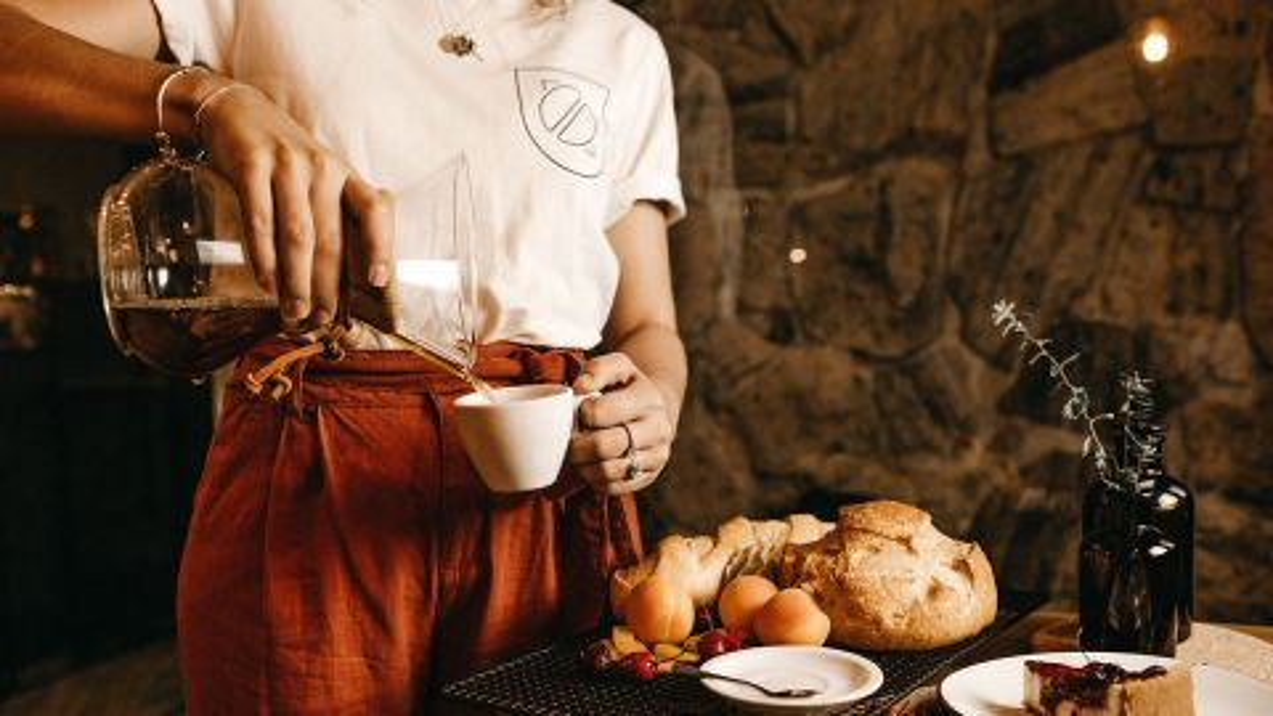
what is distance between the glass bottle at x=1170, y=523 and the round bread loaf at x=895, y=579
In centimeters, please. A rough figure will do.
Answer: 19 centimeters
